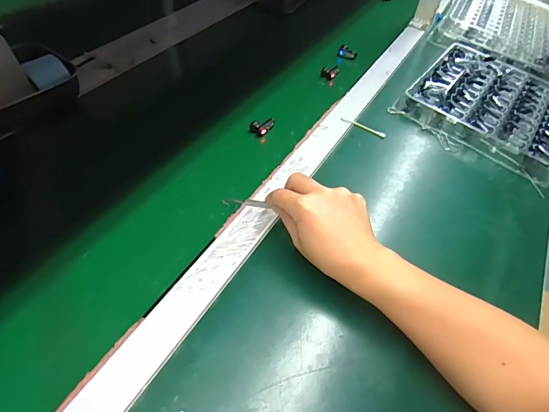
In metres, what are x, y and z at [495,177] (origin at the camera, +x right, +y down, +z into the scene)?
(0.317, -0.041, 0.510)

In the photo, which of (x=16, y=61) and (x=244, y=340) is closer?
(x=244, y=340)

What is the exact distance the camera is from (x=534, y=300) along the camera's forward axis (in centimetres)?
37.7

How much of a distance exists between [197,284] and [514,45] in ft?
2.323

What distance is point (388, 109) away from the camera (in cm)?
57.4

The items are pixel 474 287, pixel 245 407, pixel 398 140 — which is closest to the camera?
pixel 245 407

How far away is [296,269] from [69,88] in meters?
0.396

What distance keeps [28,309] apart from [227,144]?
11.10 inches

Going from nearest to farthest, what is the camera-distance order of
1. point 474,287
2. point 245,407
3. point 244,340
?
point 245,407 < point 244,340 < point 474,287

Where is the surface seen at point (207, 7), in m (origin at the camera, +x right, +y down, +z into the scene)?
(-0.128, -0.383, 0.726)

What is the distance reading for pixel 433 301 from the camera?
0.310 meters

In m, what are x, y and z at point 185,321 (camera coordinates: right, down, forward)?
(-0.081, 0.107, 0.347)

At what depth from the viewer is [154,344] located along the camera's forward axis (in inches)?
13.14

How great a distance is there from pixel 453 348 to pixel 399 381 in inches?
2.20

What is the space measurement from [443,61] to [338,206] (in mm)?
446

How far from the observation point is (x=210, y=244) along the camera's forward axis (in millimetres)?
405

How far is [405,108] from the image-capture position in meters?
0.574

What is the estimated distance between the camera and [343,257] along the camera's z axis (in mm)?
334

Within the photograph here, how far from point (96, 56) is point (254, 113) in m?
0.270

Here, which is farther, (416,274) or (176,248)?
(176,248)

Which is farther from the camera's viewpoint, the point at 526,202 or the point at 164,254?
the point at 526,202

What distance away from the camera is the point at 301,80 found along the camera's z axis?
1.987 ft

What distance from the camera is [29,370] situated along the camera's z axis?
0.331 metres
